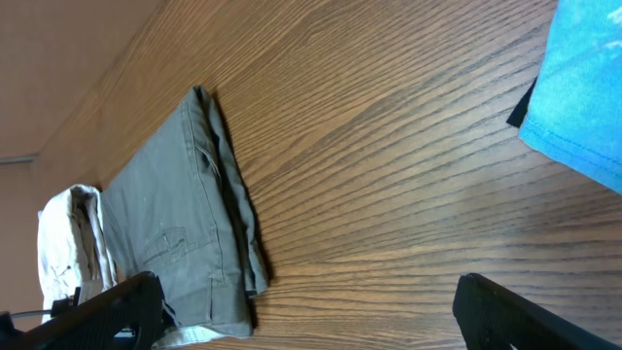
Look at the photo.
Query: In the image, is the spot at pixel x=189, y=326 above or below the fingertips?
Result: Below.
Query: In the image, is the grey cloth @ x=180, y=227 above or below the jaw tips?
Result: Above.
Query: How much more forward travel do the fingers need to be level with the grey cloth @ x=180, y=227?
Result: 26.7 centimetres.
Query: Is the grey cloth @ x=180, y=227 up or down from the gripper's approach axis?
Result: Down.
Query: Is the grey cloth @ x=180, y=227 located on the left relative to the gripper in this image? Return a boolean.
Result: True
